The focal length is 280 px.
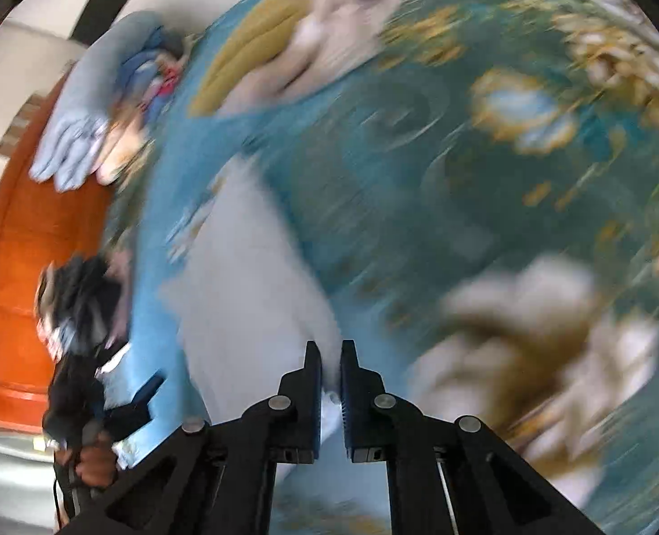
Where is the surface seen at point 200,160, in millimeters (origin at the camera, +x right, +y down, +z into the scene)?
(-224, -189, 421)

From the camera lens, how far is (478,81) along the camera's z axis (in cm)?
17.0

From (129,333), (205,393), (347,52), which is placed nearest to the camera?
(347,52)

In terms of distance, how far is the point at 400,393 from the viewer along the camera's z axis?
0.526 ft

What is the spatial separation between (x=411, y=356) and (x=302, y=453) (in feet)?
0.384

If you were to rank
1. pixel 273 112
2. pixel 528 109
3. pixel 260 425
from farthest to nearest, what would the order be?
pixel 273 112
pixel 528 109
pixel 260 425

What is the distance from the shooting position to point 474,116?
0.557 ft

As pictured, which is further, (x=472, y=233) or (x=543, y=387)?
(x=472, y=233)

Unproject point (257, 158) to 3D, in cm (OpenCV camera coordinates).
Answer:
(-8.8, -13.4, 31.4)

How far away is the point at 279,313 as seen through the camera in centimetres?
22.8

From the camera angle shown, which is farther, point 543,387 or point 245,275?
point 245,275

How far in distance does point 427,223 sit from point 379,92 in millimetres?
150

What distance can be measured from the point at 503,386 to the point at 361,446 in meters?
0.114

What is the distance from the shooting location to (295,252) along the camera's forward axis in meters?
0.240

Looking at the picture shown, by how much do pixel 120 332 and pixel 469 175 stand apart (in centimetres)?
64.0

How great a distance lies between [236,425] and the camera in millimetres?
67

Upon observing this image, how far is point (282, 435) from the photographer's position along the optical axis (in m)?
0.069

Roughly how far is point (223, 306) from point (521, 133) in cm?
31.5

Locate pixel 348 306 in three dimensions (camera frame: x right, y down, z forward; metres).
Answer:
(0.014, 0.028, 0.200)

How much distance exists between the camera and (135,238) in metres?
0.566

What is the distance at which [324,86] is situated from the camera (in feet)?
0.851
